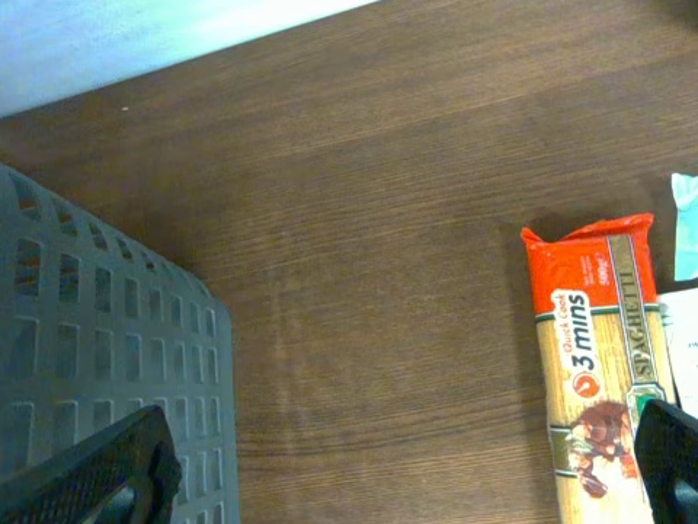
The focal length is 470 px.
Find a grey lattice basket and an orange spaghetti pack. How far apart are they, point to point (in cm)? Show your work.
Grey lattice basket: at (87, 329), depth ≈ 23.2 cm
Orange spaghetti pack: at (598, 315), depth ≈ 32.2 cm
Difference across the image ≈ 28.9 cm
Depth difference = 32.2 − 23.2 = 9.0 cm
Straight-line distance = √(difference across the image² + depth difference²) = √(28.9² + 9.0²) = 30.3 cm
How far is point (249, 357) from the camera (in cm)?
40.5
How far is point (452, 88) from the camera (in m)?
0.43
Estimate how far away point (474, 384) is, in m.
0.36
